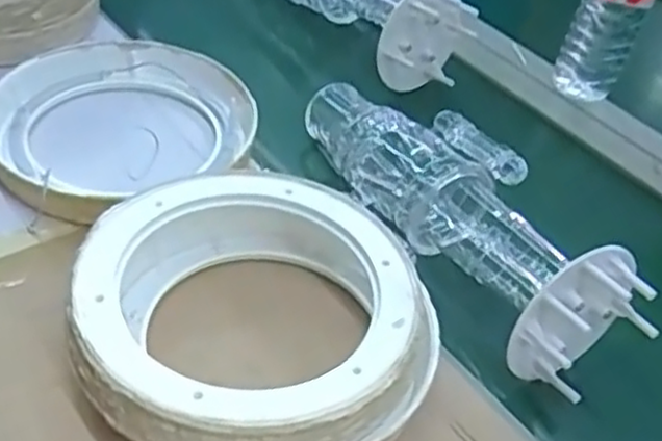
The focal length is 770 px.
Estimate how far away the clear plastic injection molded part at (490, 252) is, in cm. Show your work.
Edges: (313, 95), (579, 399)
Physical size: about 30.3 cm
Size in pixels = sqrt((579 - 313)^2 + (399 - 95)^2) = 404 px
Depth = focal length * physical size / size in pixels = 770 * 30.3 / 404 = 57.8 cm
